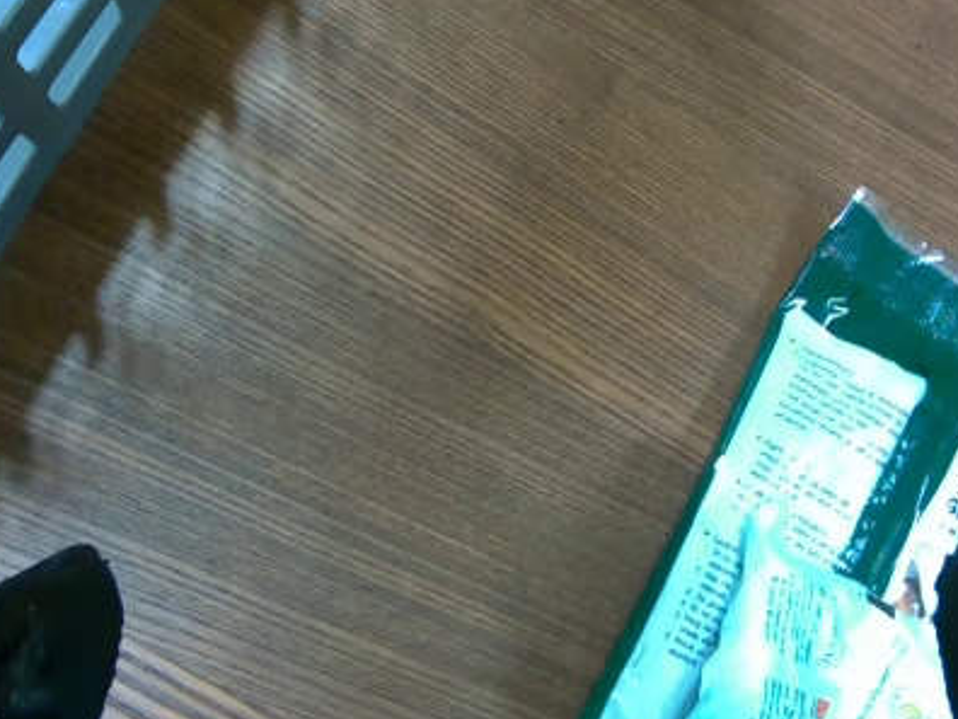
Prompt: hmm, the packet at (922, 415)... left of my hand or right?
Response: My answer: right.

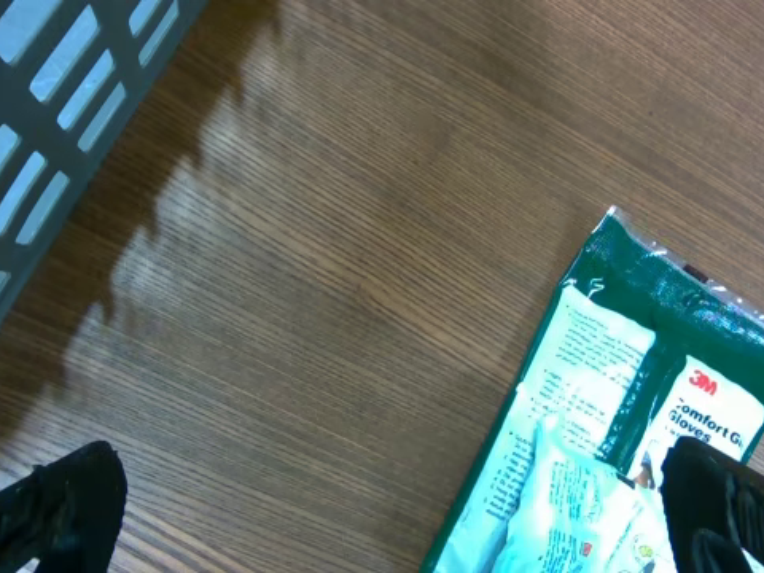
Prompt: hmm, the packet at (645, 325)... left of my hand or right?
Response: My answer: right.

